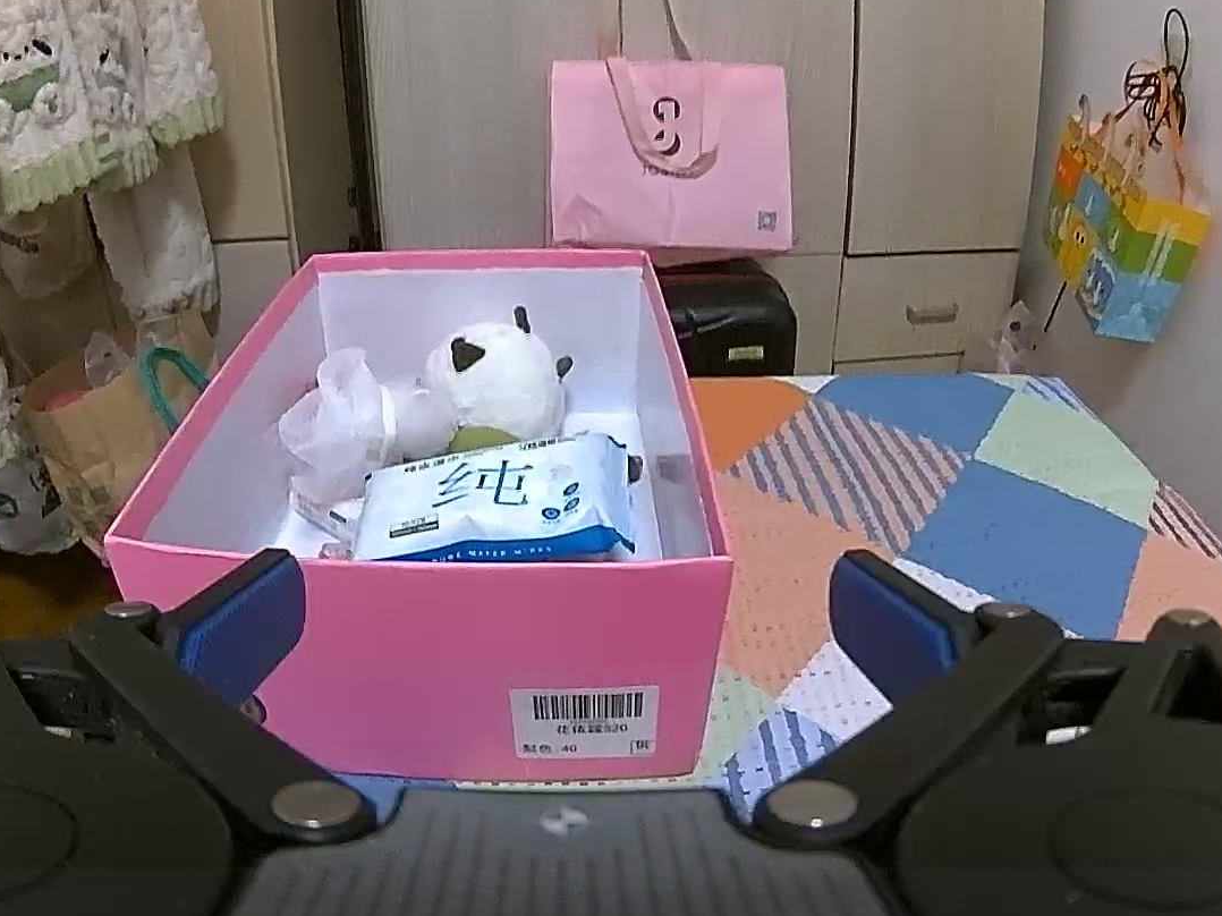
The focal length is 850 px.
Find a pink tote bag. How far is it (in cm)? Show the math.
Location: (664, 154)
Opposite edges: (551, 105), (786, 105)
Size in pixels = 786 - 551 = 235 px
Real size ≈ 30.8 cm
Distance from the camera = focal length · real size / size in pixels = 850 · 30.8 / 235 = 111.4 cm
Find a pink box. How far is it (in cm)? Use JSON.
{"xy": [419, 666], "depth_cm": 26.0}
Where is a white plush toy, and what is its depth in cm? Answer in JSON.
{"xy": [501, 380], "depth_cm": 46.0}
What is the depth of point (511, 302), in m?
0.501
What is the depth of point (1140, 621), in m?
0.332
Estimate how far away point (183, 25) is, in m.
1.019
